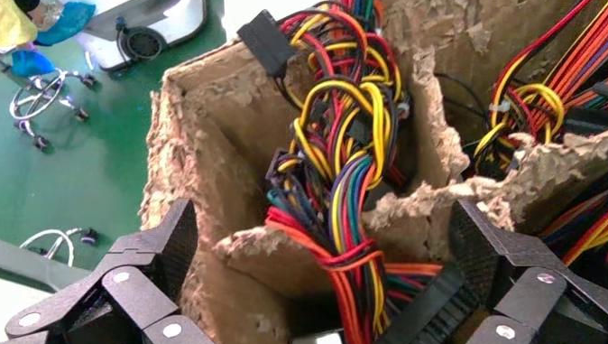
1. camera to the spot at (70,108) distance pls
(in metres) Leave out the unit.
1.94
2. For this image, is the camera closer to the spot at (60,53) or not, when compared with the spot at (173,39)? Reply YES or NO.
NO
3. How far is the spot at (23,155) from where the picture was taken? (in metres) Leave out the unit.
1.89
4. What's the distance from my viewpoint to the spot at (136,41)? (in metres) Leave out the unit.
1.81
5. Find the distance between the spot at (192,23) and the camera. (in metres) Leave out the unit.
1.83
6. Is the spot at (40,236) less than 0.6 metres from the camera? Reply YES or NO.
NO
